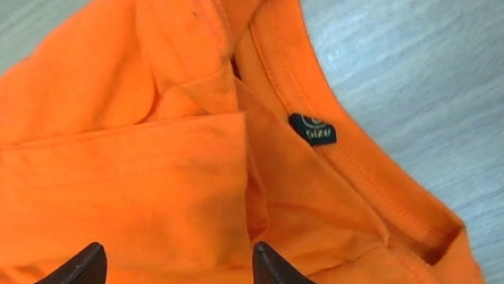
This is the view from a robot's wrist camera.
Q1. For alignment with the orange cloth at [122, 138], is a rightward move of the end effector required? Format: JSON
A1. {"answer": false}

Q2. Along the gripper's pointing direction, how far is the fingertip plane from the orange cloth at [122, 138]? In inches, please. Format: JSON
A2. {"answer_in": 2.9}

